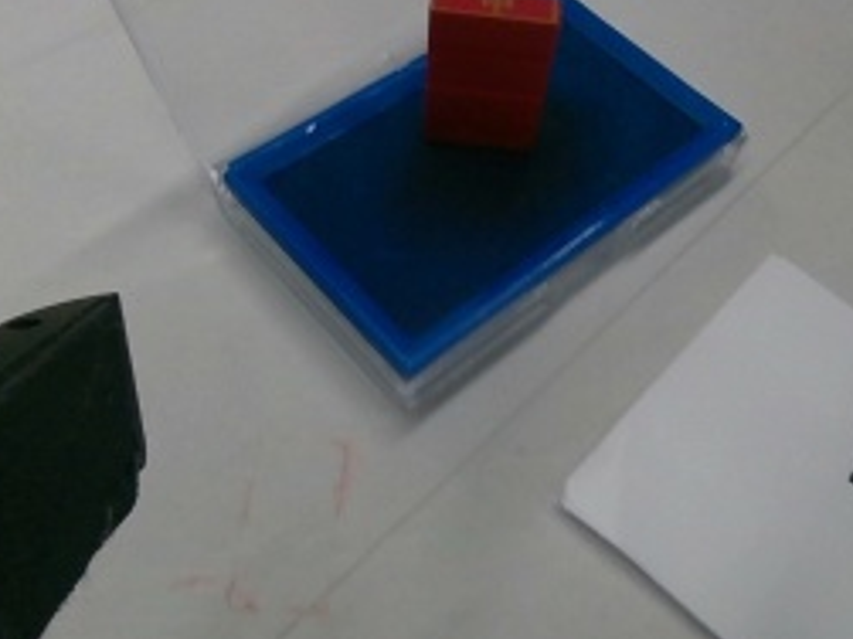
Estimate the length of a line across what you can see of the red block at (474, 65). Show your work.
Actual span ≈ 3.2 cm
Edges: (428, 61), (550, 73)
Apparent span = sqrt((550 - 428)^2 + (73 - 61)^2) = 123 px
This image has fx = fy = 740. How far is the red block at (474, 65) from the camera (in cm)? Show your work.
Distance from the camera = focal length * actual span / apparent span = 740 * 3.2 / 123 = 19.3 cm
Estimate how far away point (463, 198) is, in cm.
20.6
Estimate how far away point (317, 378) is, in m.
0.195
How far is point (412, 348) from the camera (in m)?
0.183
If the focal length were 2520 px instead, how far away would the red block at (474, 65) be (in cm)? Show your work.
Distance from the camera = focal length * actual span / apparent span = 2520 * 3.2 / 123 = 65.6 cm
